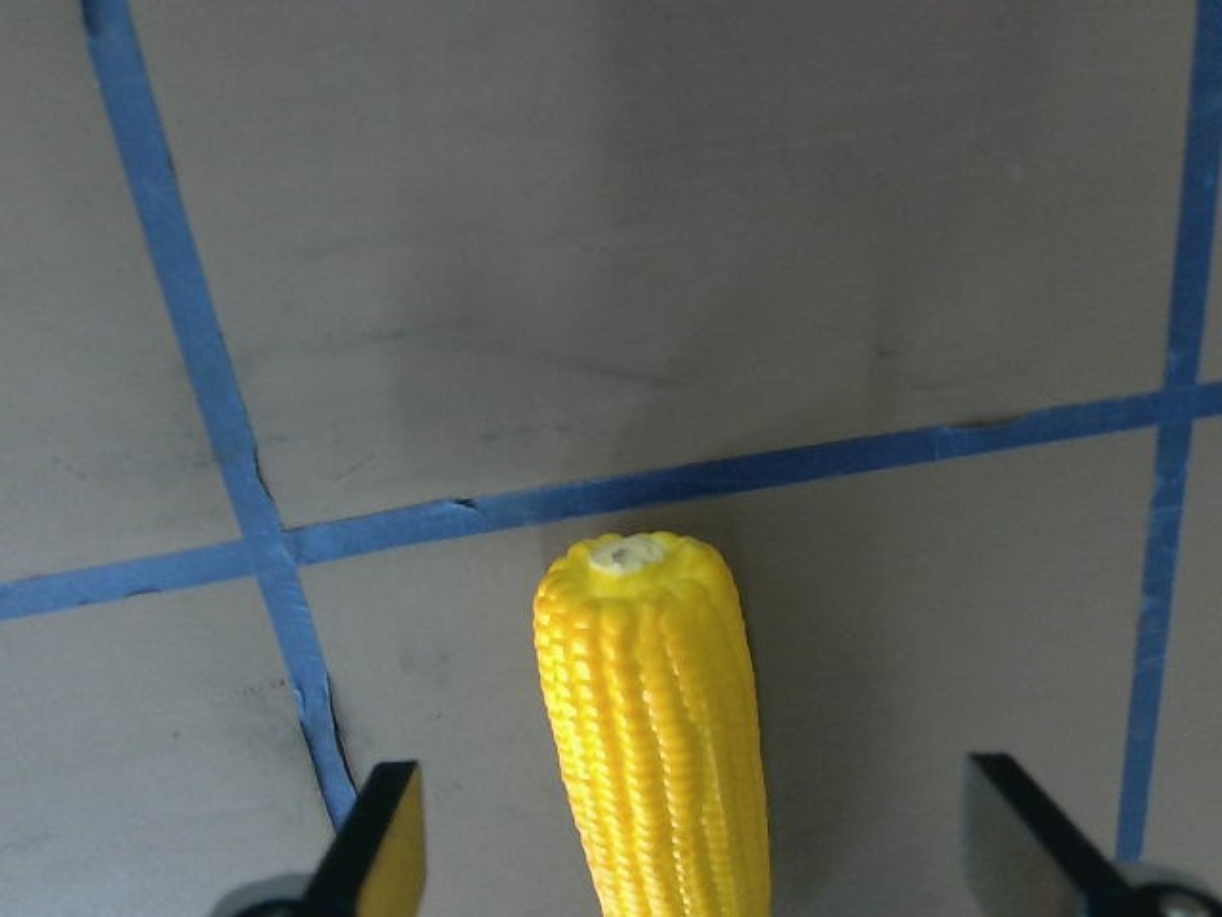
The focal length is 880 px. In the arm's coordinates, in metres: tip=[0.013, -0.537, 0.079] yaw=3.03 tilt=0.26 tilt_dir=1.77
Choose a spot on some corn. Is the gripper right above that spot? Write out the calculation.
Corn: at (646, 679)
Where the gripper would land: (658, 664)
Error right in the picture ≈ -0.003 m
Error up in the picture ≈ -0.003 m
Picture right, in the arm's axes = (cos(yaw), sin(yaw)) = (cos(3.03), sin(3.03)) = (-0.994, 0.111)
Picture up, in the arm's axes = (-sin(yaw), cos(yaw)) = (-0.111, -0.994)
Move = error right × picture right + error up × picture up = -0.003 × (-0.994, 0.111) + (-0.003) × (-0.111, -0.994) = (0.003, 0.003) m
Target = tip + move = (0.013, -0.537) + (0.003, 0.003) = (0.016, -0.534) m
Distance to move = √(0.003² + 0.003²) = 0.004 m
Lined up (within 0.02 m)? 0.004 < 0.02, so yes
